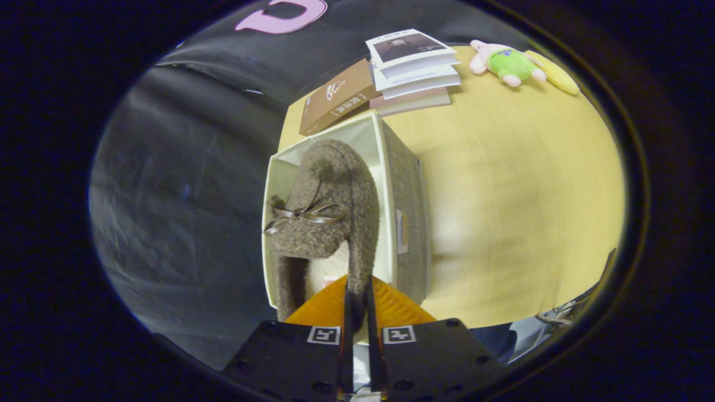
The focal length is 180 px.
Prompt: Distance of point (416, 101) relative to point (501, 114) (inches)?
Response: Estimated: 7.1 inches.

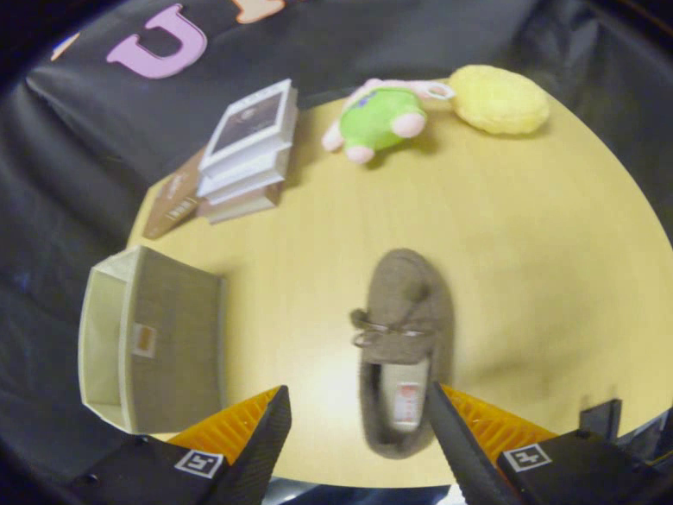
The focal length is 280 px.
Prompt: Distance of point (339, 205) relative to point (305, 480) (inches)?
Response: Estimated: 17.6 inches.

